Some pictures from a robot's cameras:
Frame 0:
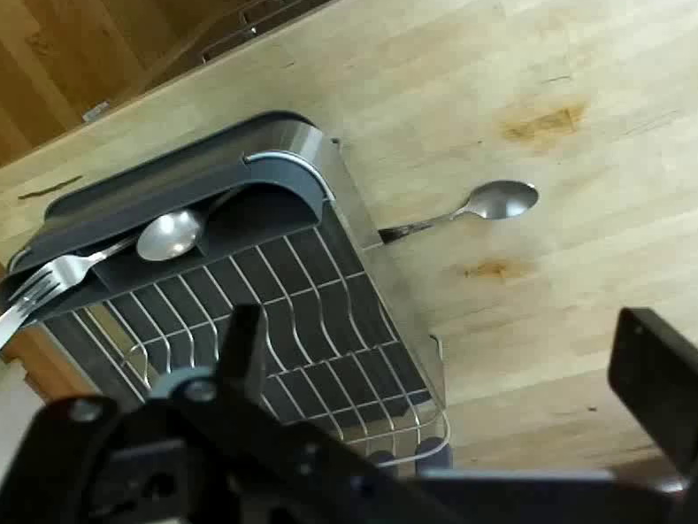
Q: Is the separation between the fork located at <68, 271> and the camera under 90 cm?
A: yes
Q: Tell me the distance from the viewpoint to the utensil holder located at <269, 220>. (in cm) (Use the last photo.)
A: 48.8 cm
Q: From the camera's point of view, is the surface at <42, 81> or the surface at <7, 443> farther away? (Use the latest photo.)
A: the surface at <7, 443>
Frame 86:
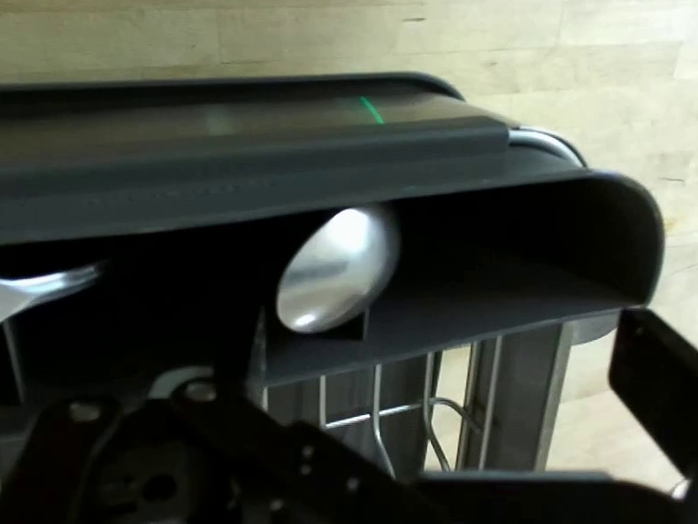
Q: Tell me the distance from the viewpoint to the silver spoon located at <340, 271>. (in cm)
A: 17.0 cm
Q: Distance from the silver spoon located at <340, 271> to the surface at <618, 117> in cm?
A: 29.3 cm
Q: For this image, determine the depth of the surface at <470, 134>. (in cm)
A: 20.7 cm
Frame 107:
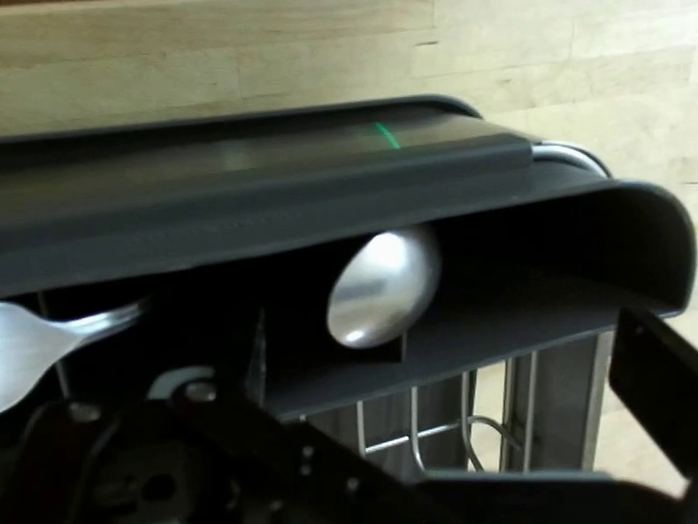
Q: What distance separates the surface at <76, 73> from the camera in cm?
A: 25.9 cm
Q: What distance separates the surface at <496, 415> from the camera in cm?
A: 37.2 cm
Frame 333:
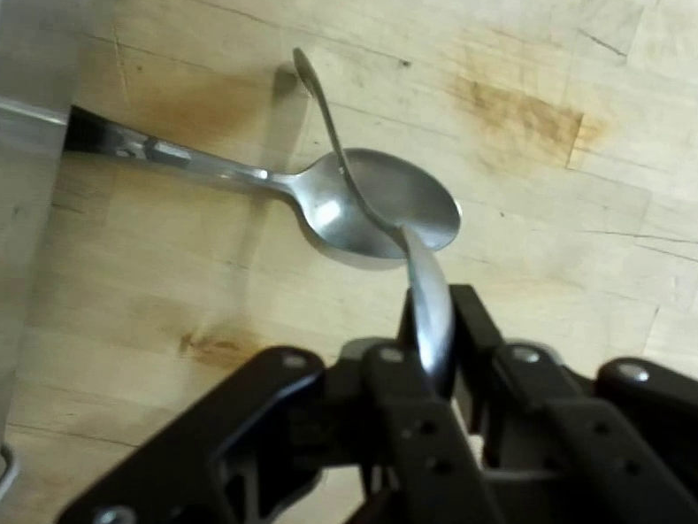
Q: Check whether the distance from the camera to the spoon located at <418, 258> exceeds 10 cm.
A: yes
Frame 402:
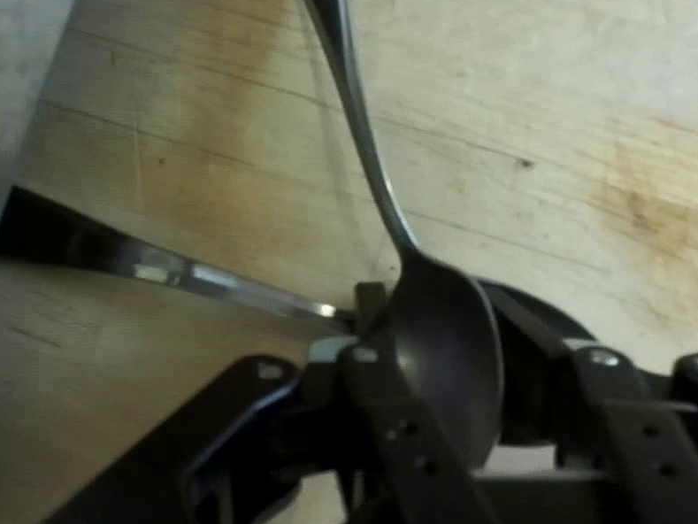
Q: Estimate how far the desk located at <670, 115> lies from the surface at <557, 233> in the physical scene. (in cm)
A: 4.5 cm
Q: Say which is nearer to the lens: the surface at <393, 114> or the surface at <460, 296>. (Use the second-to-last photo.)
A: the surface at <460, 296>
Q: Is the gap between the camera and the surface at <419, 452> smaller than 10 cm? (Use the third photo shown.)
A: no
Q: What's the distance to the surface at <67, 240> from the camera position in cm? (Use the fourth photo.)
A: 25.8 cm
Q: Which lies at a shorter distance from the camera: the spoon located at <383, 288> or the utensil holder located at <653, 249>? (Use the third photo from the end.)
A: the spoon
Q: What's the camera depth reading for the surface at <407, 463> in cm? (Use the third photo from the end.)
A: 35.3 cm
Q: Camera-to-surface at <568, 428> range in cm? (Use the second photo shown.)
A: 50.8 cm
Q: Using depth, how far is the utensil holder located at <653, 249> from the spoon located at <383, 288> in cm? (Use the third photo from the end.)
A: 10.5 cm
